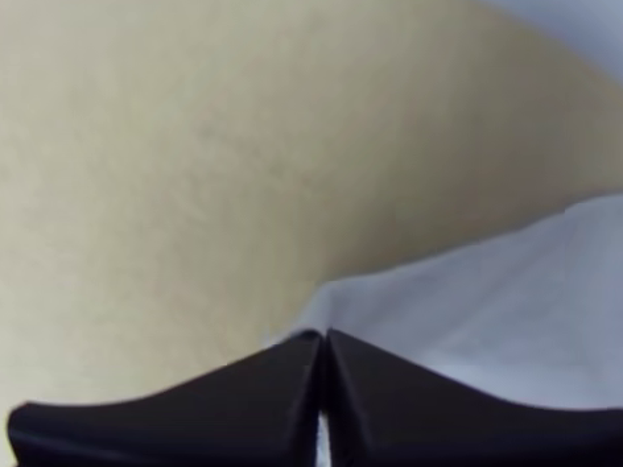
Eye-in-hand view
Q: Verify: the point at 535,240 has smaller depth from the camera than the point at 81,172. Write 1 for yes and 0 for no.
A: 0
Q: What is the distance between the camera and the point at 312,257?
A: Approx. 16.6 centimetres
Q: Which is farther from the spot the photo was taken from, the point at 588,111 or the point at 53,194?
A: The point at 588,111
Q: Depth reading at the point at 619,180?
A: Approx. 22.0 centimetres
